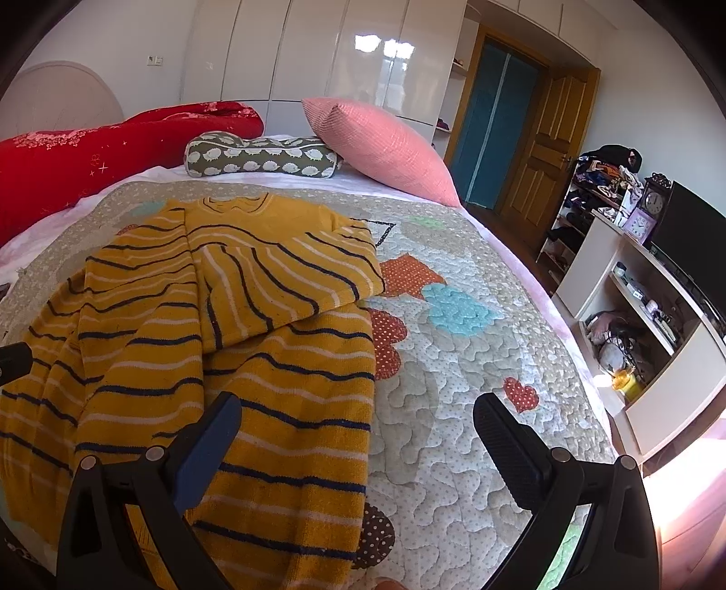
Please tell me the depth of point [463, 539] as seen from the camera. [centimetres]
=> I'd estimate 12.4 centimetres.
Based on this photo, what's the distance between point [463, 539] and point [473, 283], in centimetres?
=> Around 31.5 centimetres.
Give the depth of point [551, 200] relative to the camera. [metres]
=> Estimated at 1.877 metres.
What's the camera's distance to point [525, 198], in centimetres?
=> 226.2 centimetres or so.
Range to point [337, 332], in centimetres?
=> 22.9 centimetres or so.
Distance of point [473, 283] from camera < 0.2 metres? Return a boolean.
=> False
